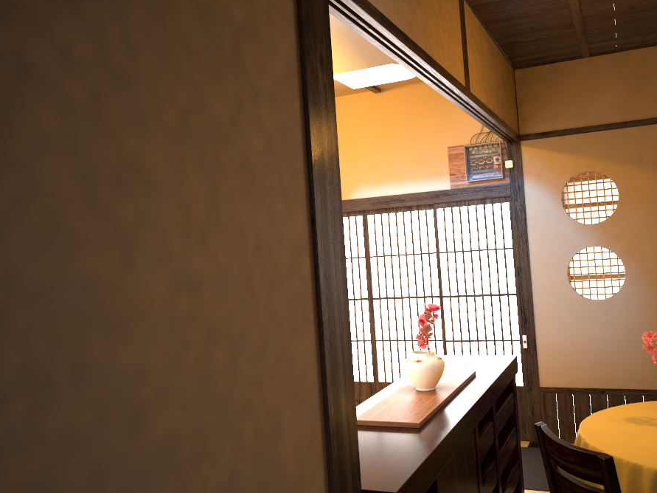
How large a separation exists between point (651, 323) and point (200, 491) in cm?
460

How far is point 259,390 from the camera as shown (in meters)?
1.44

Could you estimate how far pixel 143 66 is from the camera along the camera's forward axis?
1.15 metres

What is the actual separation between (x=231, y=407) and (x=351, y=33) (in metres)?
2.96

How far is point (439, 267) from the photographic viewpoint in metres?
5.65

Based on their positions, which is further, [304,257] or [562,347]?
[562,347]

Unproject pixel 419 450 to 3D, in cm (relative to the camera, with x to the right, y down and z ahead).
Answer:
(30, 68, 219)

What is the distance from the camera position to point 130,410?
1072 mm

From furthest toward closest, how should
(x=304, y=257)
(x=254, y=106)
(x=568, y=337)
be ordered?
(x=568, y=337) > (x=304, y=257) > (x=254, y=106)

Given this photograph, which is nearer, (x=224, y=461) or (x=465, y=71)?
(x=224, y=461)

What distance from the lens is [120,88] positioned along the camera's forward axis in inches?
43.0

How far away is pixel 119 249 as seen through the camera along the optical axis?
3.51ft

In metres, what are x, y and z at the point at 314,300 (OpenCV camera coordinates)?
(-0.04, 0.14, 1.71)

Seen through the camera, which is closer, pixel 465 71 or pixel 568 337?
pixel 465 71

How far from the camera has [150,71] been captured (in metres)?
1.16

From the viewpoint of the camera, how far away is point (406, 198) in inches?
226

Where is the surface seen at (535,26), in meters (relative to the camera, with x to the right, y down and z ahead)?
(1.38, -1.46, 4.28)

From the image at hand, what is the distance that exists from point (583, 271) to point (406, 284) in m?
8.95

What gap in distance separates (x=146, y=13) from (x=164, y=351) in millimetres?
603

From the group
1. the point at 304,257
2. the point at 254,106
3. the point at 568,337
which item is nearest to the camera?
the point at 254,106

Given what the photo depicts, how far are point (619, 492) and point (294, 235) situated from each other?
1328mm

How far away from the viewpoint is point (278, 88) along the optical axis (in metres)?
1.60

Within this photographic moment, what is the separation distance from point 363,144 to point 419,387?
3.31 meters
